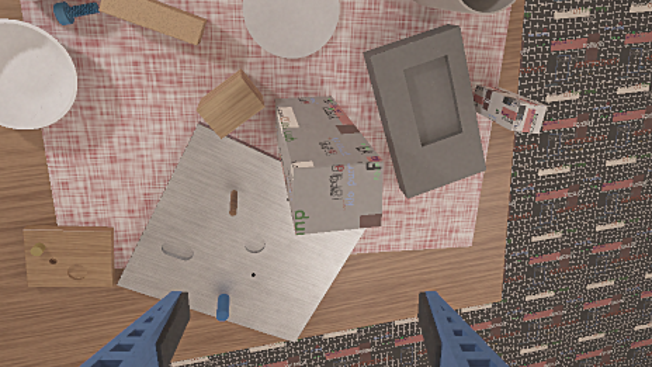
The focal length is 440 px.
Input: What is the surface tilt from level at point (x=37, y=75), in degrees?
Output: 0°
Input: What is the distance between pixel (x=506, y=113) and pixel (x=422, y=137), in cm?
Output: 8.8 centimetres
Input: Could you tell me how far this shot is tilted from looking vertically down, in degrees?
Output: 26°
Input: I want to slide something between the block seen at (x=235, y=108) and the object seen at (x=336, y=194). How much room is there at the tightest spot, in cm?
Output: 1.2 centimetres
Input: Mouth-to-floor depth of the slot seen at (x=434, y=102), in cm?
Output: 0.8 centimetres
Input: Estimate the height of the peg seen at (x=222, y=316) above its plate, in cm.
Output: 2.9 centimetres
